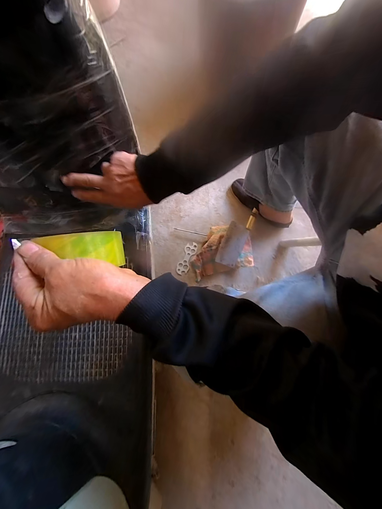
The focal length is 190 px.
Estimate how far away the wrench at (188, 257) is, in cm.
71.0
